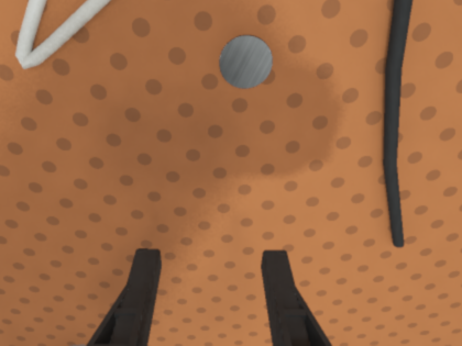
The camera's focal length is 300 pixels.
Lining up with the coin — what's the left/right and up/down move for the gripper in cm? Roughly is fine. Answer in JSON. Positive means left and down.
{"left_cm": -2, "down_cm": -6}

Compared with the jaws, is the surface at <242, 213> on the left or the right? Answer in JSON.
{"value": "right"}

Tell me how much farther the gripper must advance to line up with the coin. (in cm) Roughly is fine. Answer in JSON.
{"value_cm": 6}

